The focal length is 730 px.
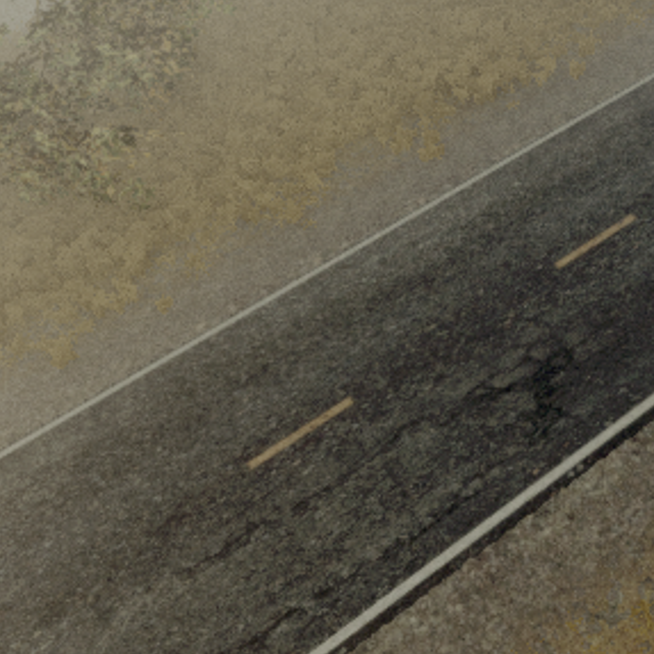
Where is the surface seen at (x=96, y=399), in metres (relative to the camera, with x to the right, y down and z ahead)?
(-4.57, 1.47, 16.64)

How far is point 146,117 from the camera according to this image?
2264 centimetres

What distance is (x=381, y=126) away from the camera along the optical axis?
65.8ft

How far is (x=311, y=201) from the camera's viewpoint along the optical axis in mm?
18748

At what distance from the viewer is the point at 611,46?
19461 millimetres

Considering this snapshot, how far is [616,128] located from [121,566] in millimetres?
14391

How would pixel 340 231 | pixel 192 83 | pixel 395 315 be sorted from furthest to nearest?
1. pixel 192 83
2. pixel 340 231
3. pixel 395 315

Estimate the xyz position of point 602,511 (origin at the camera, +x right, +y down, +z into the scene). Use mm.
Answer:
(4755, 3189, 12019)

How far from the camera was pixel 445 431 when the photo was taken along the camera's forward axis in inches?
534

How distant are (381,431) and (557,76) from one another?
11764 millimetres

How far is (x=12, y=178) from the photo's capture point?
58.7ft

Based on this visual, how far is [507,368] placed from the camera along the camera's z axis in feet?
45.8

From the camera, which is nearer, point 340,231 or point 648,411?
point 648,411

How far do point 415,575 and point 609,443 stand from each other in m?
4.10

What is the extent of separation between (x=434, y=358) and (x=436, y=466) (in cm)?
231

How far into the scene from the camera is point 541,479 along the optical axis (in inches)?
494

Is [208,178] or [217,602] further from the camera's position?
[208,178]

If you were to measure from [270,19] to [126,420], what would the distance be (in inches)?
578

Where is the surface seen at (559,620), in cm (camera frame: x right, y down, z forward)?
(371, 466, 1127)

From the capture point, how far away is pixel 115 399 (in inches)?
649

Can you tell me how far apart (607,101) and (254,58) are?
11.4m

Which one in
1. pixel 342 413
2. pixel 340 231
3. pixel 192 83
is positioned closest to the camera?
pixel 342 413

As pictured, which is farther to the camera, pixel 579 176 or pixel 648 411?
pixel 579 176
